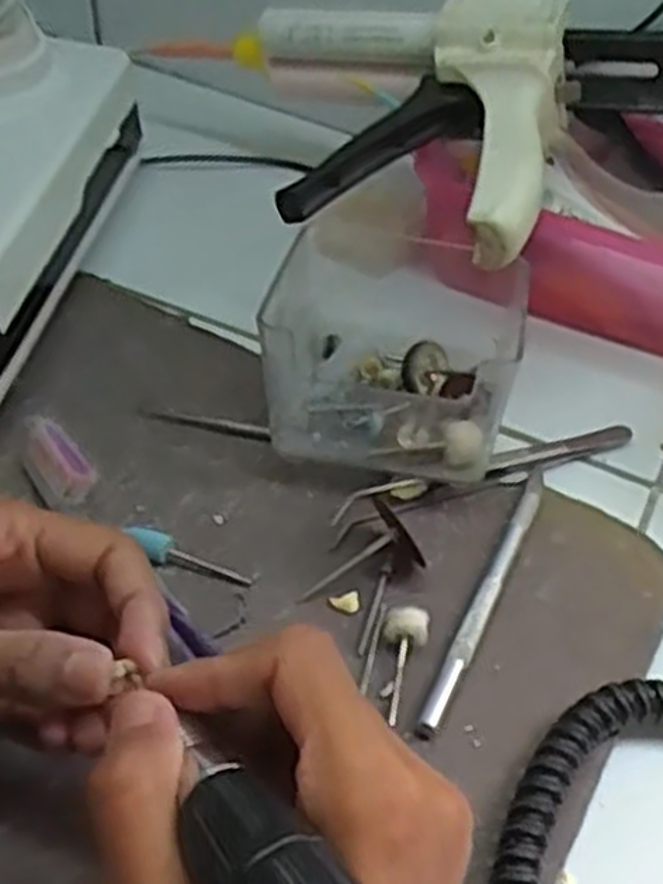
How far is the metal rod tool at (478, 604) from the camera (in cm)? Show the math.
Edges: (542, 473), (422, 738)
True size parallel to the image plane ≈ 10.7 cm
Apparent size = √((542 - 422)² + (738 - 473)²) = 291 px
Focal length ≈ 1020 px
Distance from the camera = focal length × true size / apparent size = 1020 × 10.7 / 291 = 37.5 cm
